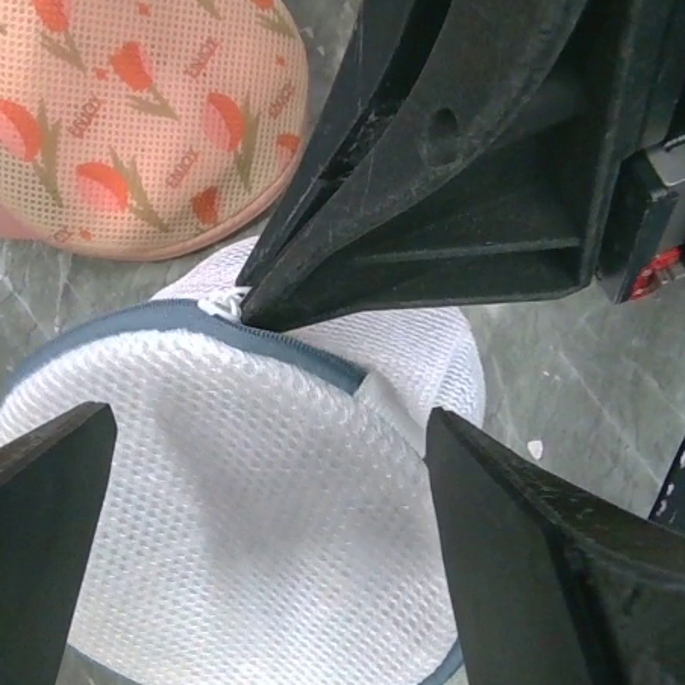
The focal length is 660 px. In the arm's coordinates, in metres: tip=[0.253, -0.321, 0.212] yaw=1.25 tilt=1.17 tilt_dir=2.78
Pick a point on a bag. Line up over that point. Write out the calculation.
Bag: pixel (115, 82)
Going straight down, the gripper lands at: (266, 427)
Gap right in the picture ≈ -0.073 m
Gap up in the picture ≈ 0.187 m
Picture right, in the arm's axes = (cos(yaw), sin(yaw)) = (cos(1.25), sin(1.25)) = (0.315, 0.949)
Picture up, in the arm's axes = (-sin(yaw), cos(yaw)) = (-0.949, 0.315)
Move = gap right × picture right + gap up × picture up = -0.073 × (0.315, 0.949) + 0.187 × (-0.949, 0.315) = (-0.200, -0.010) m
Target = tip + move = (0.253, -0.321) + (-0.200, -0.010) = (0.053, -0.331) m
Distance to move = √((-0.200)² + (-0.010)²) = 0.200 m
Lined up before moving (within 0.02 m)? 0.200 ≥ 0.02, so no
